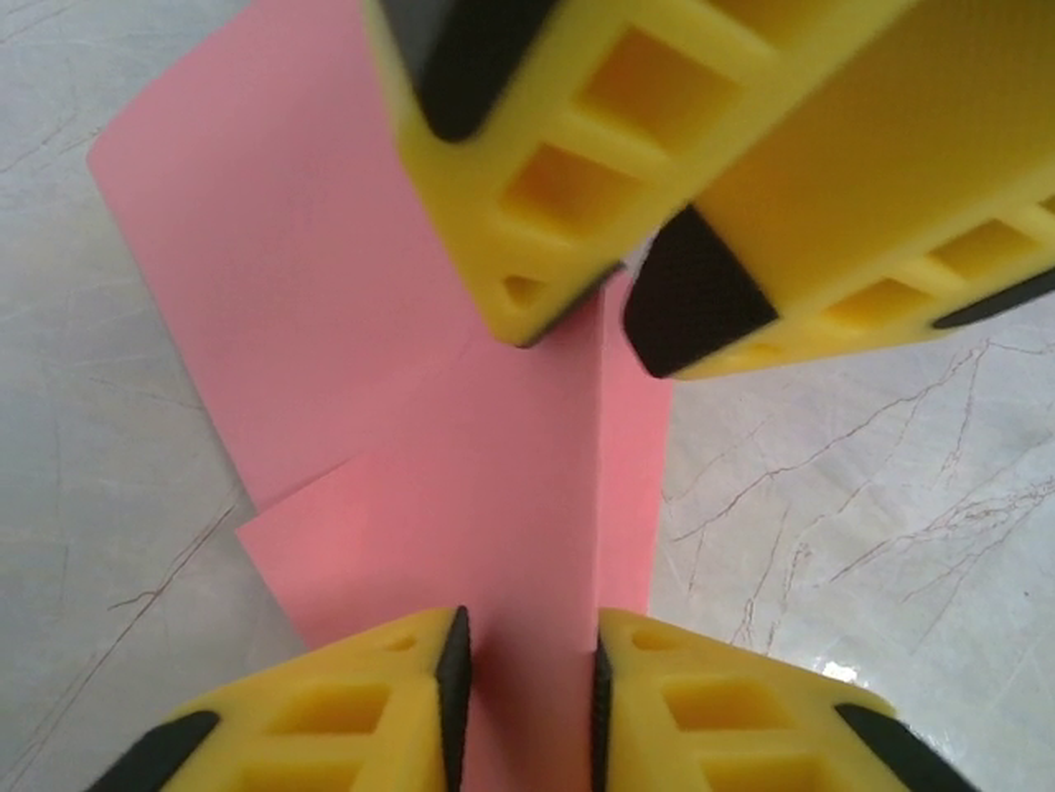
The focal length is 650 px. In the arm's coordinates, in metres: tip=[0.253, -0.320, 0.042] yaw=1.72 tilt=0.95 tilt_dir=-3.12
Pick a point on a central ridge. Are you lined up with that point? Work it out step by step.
Central ridge: pixel (577, 495)
Spot straight below the gripper: (523, 643)
Error right in the picture ≈ 0.005 m
Error up in the picture ≈ 0.018 m
Picture right, in the arm's axes = (cos(yaw), sin(yaw)) = (cos(1.72), sin(1.72)) = (-0.149, 0.989)
Picture up, in the arm's axes = (-sin(yaw), cos(yaw)) = (-0.989, -0.149)
Move = error right * picture right + error up * picture up = 0.005 * (-0.149, 0.989) + 0.018 * (-0.989, -0.149) = (-0.019, 0.002) m
Goal = tip + move = (0.253, -0.320) + (-0.019, 0.002) = (0.234, -0.318) m
Length of the move = sqrt((-0.019)^2 + 0.002^2) = 0.019 m
Lined up (within 0.02 m)? 0.019 < 0.02, so yes
